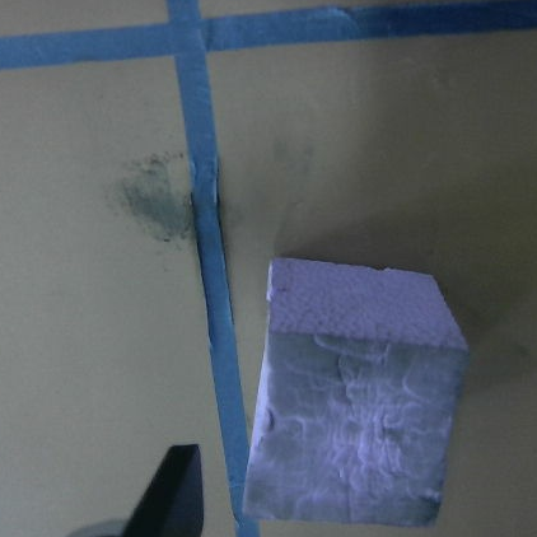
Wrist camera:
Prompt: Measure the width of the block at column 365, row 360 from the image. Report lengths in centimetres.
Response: Around 5.5 cm

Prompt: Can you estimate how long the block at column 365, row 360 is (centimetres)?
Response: Around 8.2 cm

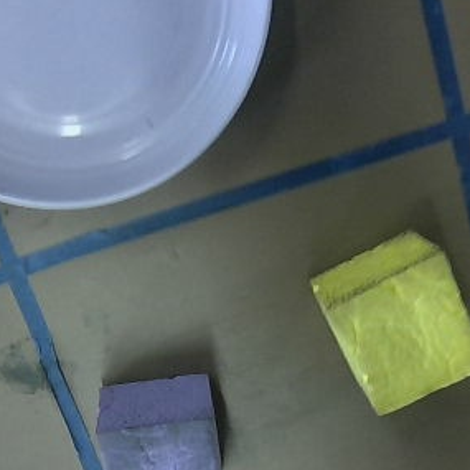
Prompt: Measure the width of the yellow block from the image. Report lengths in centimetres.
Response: Around 5.9 cm

